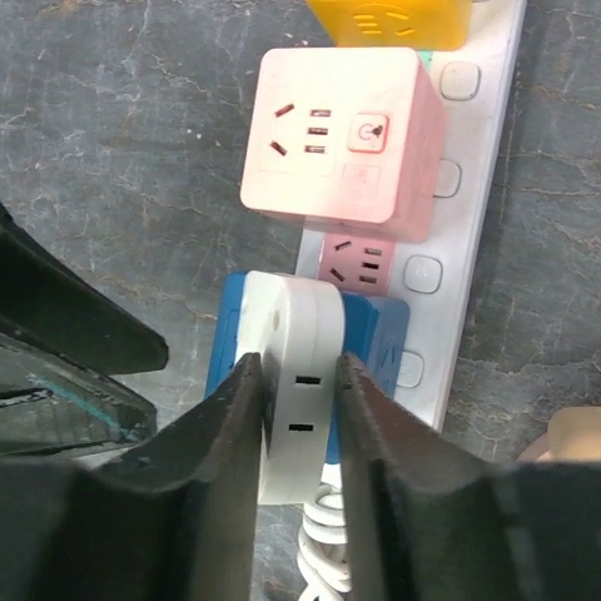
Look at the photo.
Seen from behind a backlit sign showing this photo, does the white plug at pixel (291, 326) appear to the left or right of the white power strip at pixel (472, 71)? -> right
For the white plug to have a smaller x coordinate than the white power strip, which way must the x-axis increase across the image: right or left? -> right
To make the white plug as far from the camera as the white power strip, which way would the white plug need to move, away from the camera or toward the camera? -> away from the camera
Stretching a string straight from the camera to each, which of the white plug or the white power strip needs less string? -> the white plug
